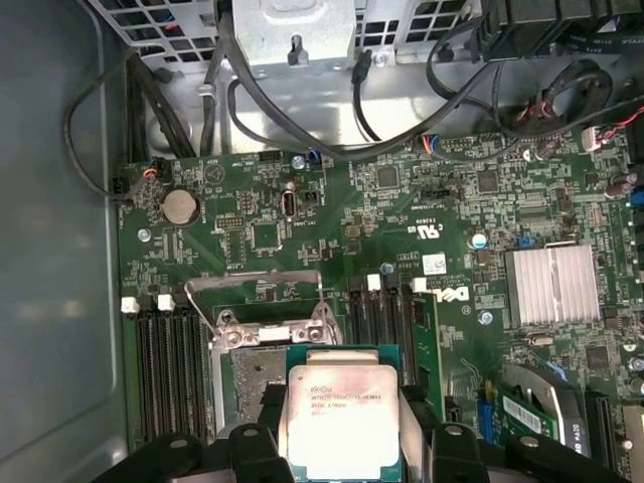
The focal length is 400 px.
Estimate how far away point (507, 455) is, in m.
0.105
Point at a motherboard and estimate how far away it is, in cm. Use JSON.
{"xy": [495, 269], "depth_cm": 22.8}
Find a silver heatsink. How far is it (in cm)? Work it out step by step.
Pixel: (550, 281)
Edges: (509, 290), (594, 281)
Size in pixels = √((594 − 509)² + (290 − 281)²) = 85 px
Physical size ≈ 4.4 cm
Depth = focal length × physical size / size in pixels = 400 × 4.4 / 85 = 20.7 cm
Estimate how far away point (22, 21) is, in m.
0.177
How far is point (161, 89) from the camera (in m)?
0.259
